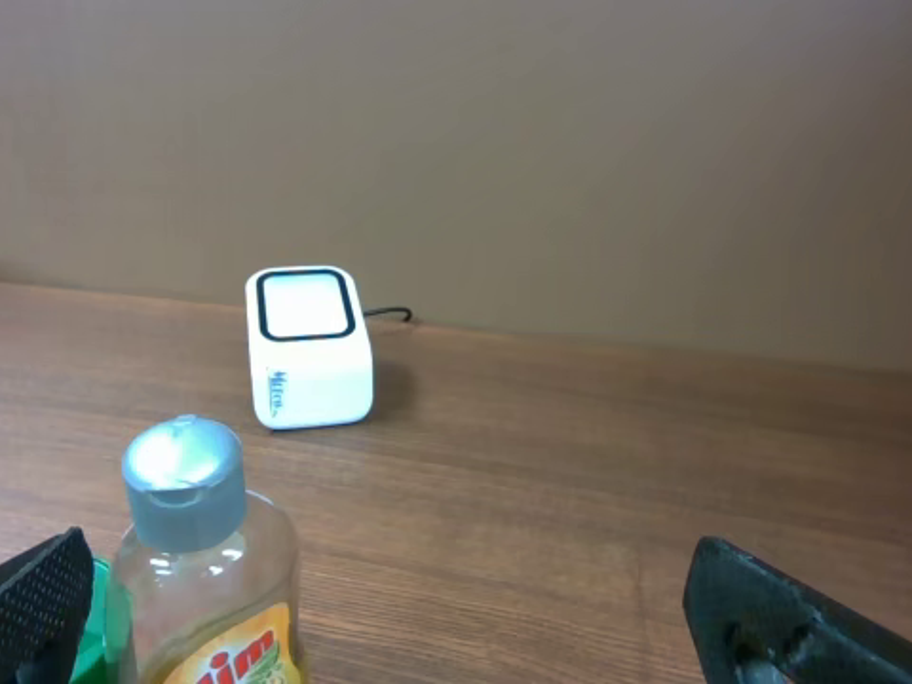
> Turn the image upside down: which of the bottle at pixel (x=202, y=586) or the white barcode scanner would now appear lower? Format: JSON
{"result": "the white barcode scanner"}
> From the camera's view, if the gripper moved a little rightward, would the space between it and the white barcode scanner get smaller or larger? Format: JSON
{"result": "larger"}
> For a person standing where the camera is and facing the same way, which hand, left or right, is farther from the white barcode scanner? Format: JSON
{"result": "right"}
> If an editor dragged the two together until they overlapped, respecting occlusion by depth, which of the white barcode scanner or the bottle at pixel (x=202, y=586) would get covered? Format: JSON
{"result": "the white barcode scanner"}
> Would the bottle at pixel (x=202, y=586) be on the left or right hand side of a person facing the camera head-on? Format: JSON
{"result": "right"}
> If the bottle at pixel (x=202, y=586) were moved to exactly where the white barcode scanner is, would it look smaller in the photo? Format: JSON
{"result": "yes"}
